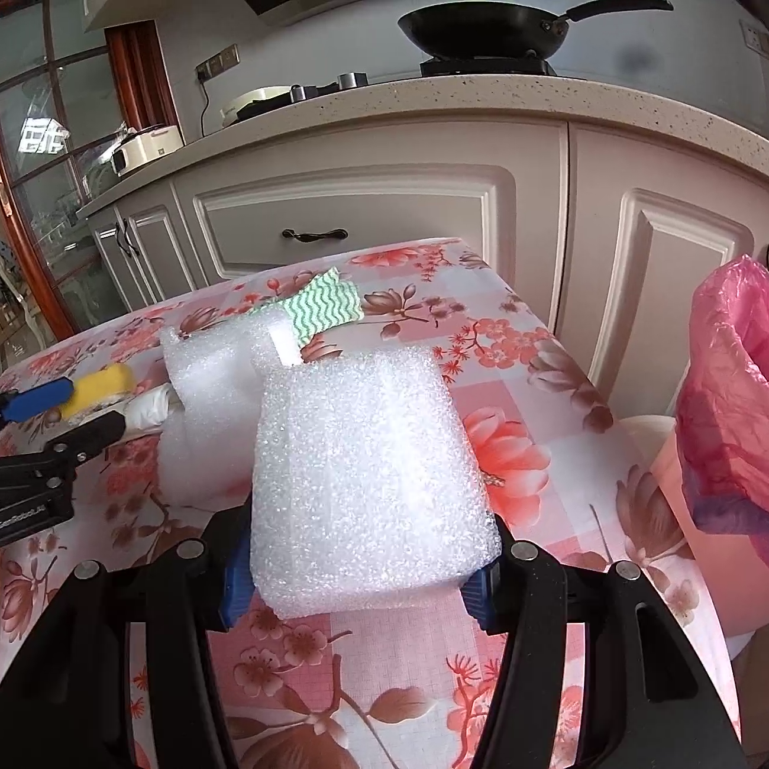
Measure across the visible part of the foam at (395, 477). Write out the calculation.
Physical size ≈ 5.7 cm
Edge pixels: (253, 495), (477, 467)
Size in pixels = √((477 - 253)² + (495 - 467)²) = 226 px
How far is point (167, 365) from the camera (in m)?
0.20
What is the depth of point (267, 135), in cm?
40.7
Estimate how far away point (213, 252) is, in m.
0.70
